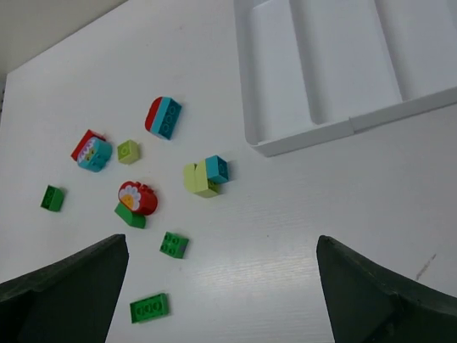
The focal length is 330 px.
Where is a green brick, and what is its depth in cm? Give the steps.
Location: (153, 307)
Opposite edges: (146, 298), (152, 318)
Apparent size = √((152 - 146)² + (318 - 298)²) = 21 px
Actual size ≈ 3.1 cm
Depth = focal length × actual size / apparent size = 330 × 3.1 / 21 = 48.7 cm
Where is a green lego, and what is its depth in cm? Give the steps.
Location: (174, 244)
Opposite edges: (163, 241), (185, 249)
Apparent size = √((185 - 163)² + (249 - 241)²) = 23 px
Actual size ≈ 3.6 cm
Depth = focal length × actual size / apparent size = 330 × 3.6 / 23 = 51.7 cm
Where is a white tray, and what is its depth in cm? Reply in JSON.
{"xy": [332, 70], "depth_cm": 45.3}
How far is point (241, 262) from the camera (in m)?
0.454
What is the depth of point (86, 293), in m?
0.110
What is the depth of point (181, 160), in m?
0.540
